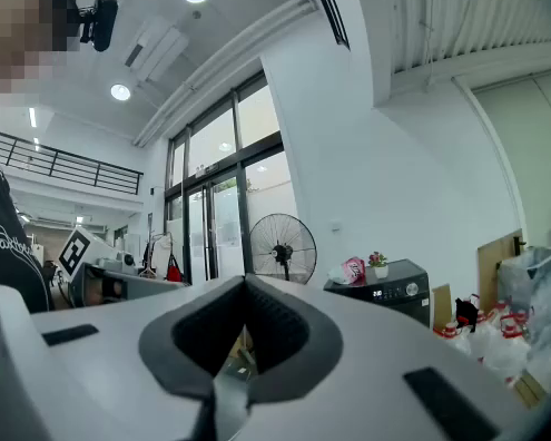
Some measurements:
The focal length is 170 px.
point x=214, y=69 depth (from camera):
2.50 m
depth reading for point x=376, y=88:
1.30 m
point x=208, y=137 depth from viewpoint:
3.26 m
point x=258, y=85 camera depth:
2.72 m
point x=124, y=113 or point x=332, y=54 in front:
point x=332, y=54
